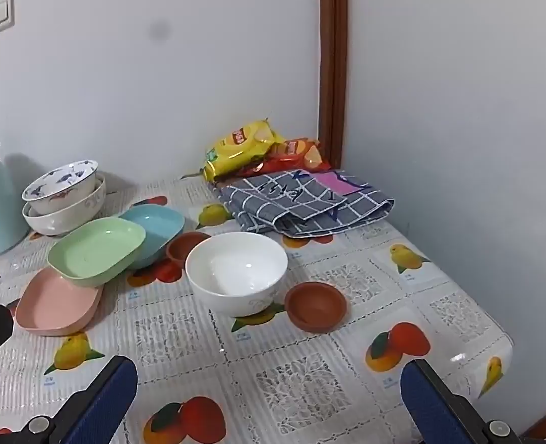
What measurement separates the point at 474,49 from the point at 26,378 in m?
0.821

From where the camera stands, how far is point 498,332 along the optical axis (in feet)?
1.072

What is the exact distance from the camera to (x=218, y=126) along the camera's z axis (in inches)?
29.34

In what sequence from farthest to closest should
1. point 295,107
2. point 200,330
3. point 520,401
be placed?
point 295,107
point 520,401
point 200,330

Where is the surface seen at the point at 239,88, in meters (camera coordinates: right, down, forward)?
(-0.080, -0.337, 0.724)

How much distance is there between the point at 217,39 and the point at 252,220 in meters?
0.468

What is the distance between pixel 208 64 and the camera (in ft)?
2.182

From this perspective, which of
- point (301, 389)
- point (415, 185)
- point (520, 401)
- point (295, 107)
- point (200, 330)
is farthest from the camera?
point (295, 107)

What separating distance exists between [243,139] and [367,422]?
577 mm

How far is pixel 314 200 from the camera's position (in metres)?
0.559

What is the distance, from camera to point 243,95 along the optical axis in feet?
2.409

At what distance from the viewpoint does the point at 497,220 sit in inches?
17.10

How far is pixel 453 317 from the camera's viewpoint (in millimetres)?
348

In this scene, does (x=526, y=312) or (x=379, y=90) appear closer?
(x=526, y=312)

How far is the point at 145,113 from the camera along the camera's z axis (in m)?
0.656

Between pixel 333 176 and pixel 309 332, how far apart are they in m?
0.359

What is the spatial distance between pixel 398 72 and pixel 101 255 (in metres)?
0.666

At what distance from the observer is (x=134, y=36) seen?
55.8cm

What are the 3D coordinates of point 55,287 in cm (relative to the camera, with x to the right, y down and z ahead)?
(-33.9, 8.8, 38.9)

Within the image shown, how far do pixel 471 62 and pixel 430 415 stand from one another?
0.562 metres

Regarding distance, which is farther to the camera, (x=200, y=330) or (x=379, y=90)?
(x=379, y=90)

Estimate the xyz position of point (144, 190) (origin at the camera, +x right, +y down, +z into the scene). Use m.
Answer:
(-0.294, -0.079, 0.678)

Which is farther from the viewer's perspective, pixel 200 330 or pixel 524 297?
pixel 524 297
